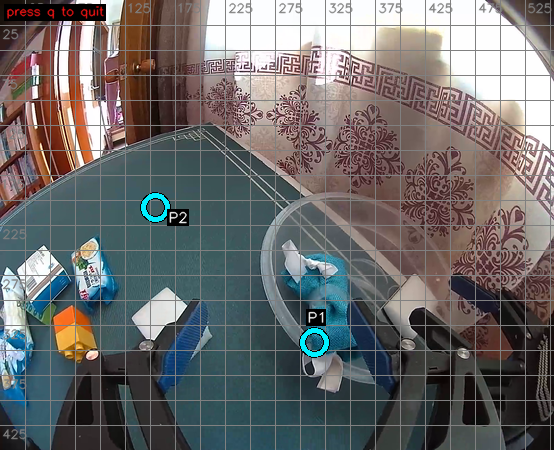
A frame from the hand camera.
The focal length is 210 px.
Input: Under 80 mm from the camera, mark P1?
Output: No.
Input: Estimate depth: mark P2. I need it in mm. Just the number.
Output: 254
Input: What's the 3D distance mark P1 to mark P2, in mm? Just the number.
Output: 258
